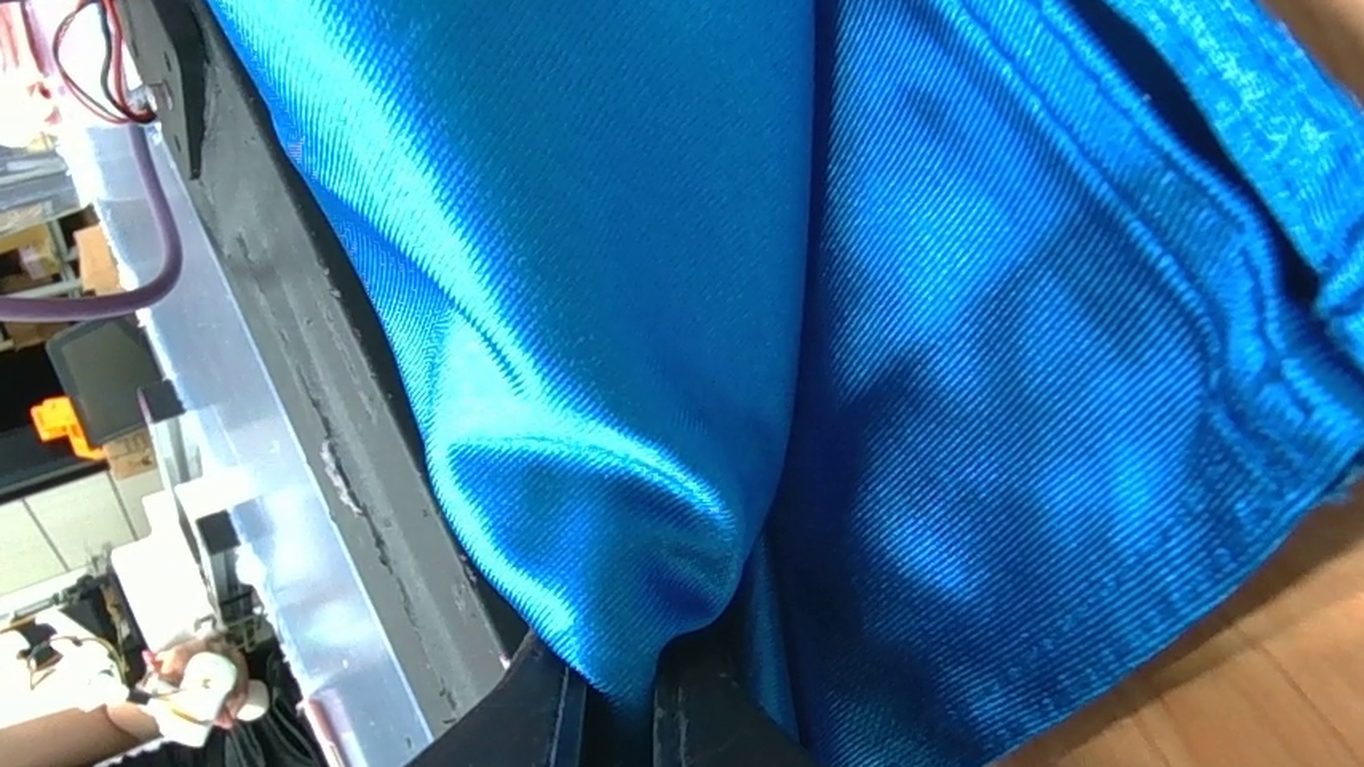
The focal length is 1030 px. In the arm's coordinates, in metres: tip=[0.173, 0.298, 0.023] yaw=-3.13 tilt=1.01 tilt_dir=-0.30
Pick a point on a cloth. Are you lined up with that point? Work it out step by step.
Cloth: pixel (922, 285)
Spot straight below the gripper: (701, 583)
Gap right in the image ~ 0.035 m
Gap up in the image ~ 0.062 m
Image right, in the arm's axes = (cos(yaw), sin(yaw)) = (cos(-3.13), sin(-3.13)) = (-1.000, -0.012)
Image up, in the arm's axes = (-sin(yaw), cos(yaw)) = (0.012, -1.000)
Move = gap right * image right + gap up * image up = 0.035 * (-1.000, -0.012) + 0.062 * (0.012, -1.000) = (-0.034, -0.062) m
Goal = tip + move = (0.173, 0.298) + (-0.034, -0.062) = (0.139, 0.236) m
Distance to move = sqrt((-0.034)**2 + (-0.062)**2) = 0.071 m
Lined up (within 0.02 m)? 0.071 >= 0.02, so no
